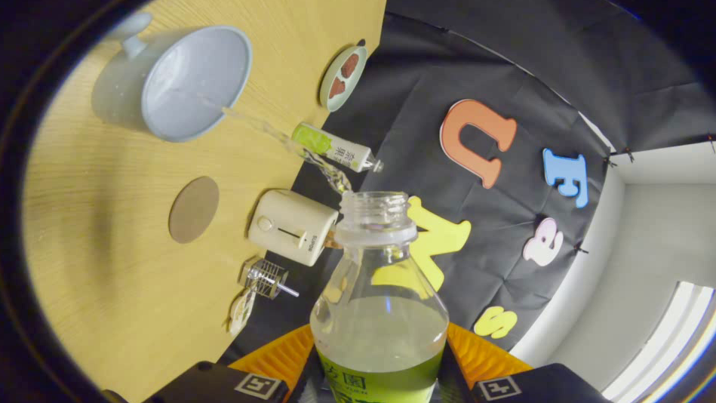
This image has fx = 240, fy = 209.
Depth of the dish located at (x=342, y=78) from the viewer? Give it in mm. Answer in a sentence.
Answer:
I'd estimate 568 mm.
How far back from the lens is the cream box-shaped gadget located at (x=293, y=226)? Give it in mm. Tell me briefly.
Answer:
Approximately 488 mm.
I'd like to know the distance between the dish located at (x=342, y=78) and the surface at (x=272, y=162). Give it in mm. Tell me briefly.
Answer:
Close to 312 mm.
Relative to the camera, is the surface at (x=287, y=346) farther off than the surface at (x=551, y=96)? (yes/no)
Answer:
no
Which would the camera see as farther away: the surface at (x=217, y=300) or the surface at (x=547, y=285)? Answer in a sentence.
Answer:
The surface at (x=547, y=285) is more distant.
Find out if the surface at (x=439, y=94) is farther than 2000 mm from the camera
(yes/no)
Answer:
no
